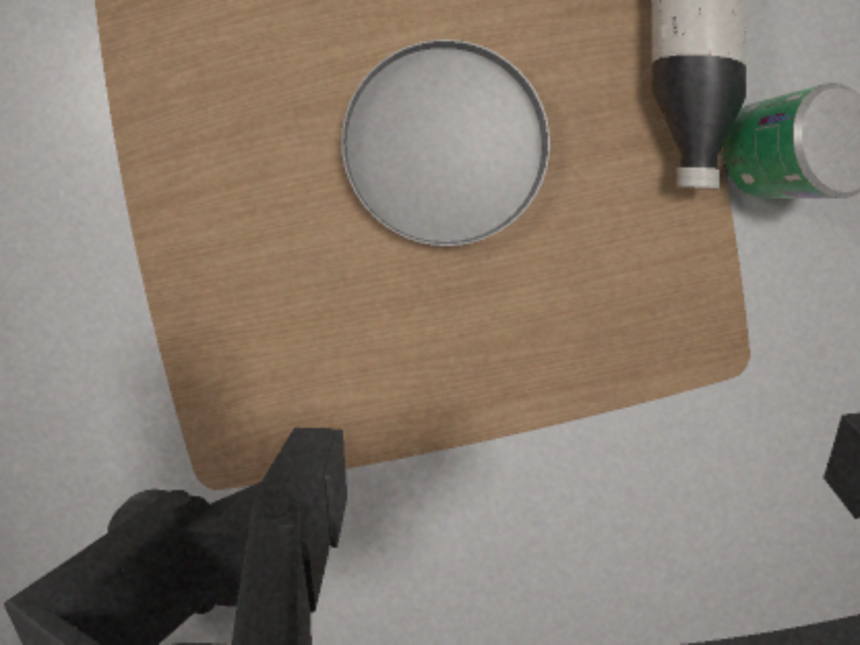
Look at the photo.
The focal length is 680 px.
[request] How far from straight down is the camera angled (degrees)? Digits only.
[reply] 10
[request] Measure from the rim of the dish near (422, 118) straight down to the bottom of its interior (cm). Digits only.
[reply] 1.7
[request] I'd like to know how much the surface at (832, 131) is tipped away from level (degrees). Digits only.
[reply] 0
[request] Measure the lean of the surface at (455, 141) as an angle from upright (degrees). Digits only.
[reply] 90
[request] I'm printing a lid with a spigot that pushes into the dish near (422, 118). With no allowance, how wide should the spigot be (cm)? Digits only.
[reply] 13.7
